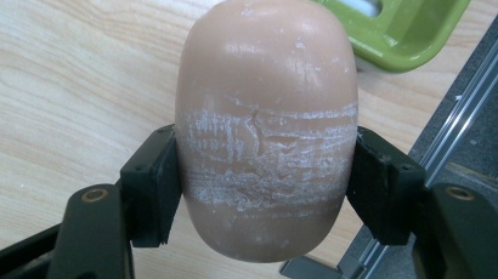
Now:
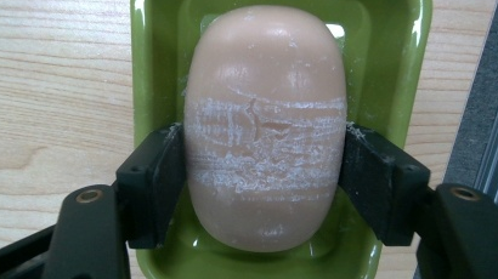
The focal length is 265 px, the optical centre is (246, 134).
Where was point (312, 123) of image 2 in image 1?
moved
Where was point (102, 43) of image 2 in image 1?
out of view
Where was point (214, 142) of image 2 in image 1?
moved
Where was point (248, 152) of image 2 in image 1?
moved
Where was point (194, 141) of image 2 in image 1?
moved
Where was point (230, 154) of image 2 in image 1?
moved
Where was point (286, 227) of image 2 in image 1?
moved
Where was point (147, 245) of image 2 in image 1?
on the gripper
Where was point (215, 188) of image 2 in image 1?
moved
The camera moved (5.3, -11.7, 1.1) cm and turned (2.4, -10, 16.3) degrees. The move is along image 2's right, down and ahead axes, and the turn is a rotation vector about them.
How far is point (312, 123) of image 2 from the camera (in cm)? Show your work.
Same point in image 1: it moved, so can't triangulate
Estimated depth ≈ 7.5 cm
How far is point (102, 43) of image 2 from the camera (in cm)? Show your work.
Same point in image 1: out of view, so can't triangulate
Estimated depth ≈ 11.7 cm
